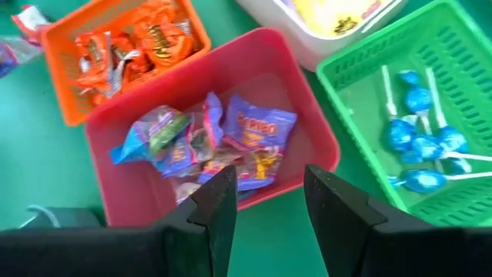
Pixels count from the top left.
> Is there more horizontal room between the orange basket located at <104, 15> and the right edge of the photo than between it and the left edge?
Yes.
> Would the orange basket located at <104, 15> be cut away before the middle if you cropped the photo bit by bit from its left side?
Yes.
